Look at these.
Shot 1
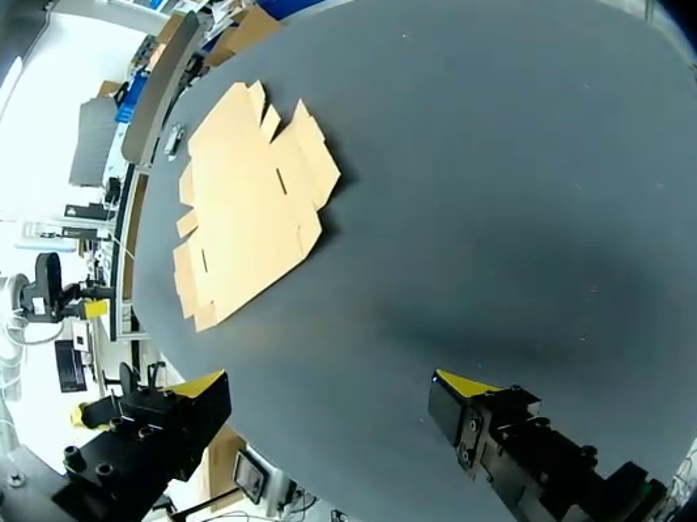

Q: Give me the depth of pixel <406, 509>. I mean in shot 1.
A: That's 187 mm.
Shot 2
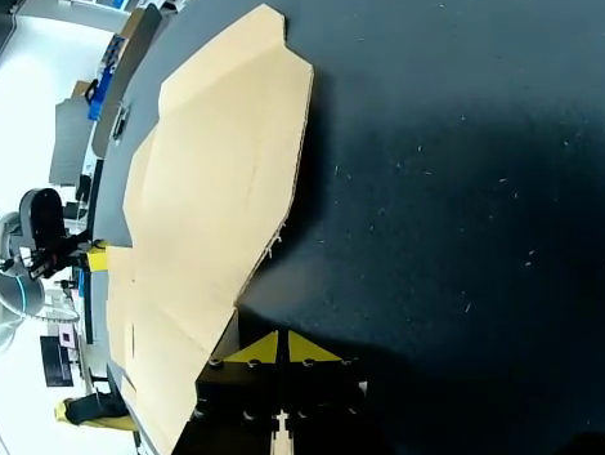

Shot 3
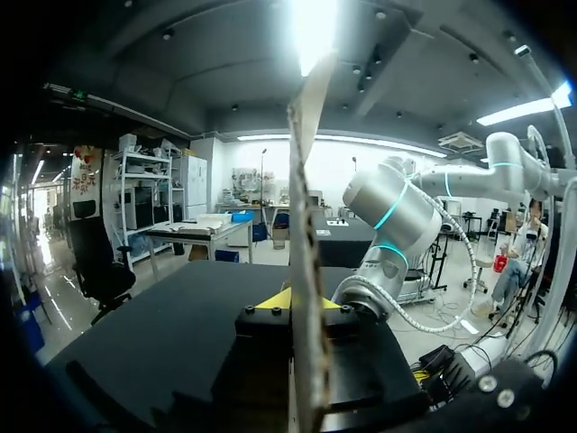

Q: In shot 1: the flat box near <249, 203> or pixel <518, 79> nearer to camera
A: That would be pixel <518, 79>.
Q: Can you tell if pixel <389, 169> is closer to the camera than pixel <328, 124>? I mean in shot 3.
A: Yes.
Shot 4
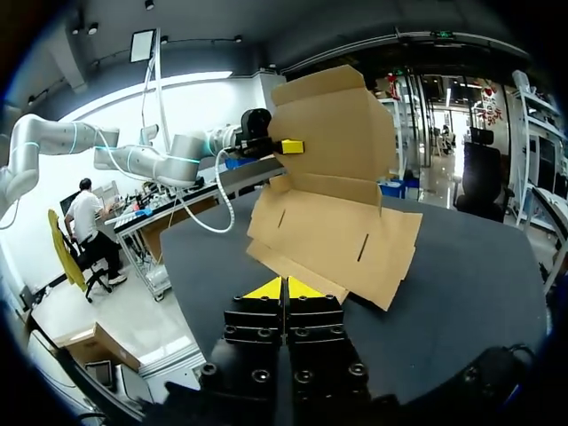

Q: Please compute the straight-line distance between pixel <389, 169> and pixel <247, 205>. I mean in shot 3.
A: That's roughly 4482 mm.
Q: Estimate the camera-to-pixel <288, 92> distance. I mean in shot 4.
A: 285 mm, roughly.
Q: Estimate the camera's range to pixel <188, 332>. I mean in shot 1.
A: Somewhere near 415 mm.
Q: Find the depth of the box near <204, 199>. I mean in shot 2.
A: About 151 mm from the camera.
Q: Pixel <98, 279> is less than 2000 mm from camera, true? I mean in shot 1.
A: Yes.
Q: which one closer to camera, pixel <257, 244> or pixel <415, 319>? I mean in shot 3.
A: That's pixel <415, 319>.
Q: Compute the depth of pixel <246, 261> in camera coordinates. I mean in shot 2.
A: 118 mm or so.
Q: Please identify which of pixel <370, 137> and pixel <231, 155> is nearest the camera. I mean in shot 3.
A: Pixel <370, 137> is nearer.
